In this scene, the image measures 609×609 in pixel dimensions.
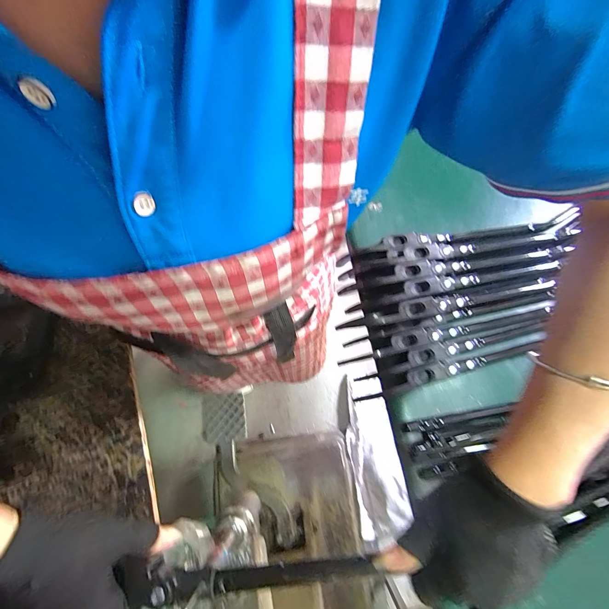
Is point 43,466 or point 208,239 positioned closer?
point 208,239

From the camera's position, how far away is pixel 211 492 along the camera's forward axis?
108.1 cm

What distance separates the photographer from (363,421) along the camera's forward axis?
114.2cm

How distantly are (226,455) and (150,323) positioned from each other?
0.93m

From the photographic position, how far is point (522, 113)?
17.5 centimetres

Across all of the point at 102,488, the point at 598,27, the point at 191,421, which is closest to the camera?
the point at 598,27

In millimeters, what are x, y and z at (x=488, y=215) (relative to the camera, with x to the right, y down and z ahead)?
(324, -157, 551)

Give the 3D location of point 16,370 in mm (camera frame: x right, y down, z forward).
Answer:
(-474, 108, 514)

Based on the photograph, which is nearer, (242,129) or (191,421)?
(242,129)

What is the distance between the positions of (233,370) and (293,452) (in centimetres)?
75.3

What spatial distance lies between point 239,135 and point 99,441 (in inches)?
21.05

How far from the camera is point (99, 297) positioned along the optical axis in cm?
18.0

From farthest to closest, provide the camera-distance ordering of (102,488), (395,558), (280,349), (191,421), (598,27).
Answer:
(191,421)
(102,488)
(280,349)
(395,558)
(598,27)

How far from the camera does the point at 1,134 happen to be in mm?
129

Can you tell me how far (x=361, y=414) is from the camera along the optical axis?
115.3cm

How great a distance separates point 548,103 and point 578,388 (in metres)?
0.18

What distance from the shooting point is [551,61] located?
148 millimetres

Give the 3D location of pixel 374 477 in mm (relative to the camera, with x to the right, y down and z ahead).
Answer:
(235, 582, 1053)

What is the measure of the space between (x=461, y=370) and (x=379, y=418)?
750 mm

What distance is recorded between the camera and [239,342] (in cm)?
38.2

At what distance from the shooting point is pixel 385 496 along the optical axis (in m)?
1.02

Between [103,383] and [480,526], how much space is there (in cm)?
54.2

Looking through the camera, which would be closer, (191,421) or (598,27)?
(598,27)
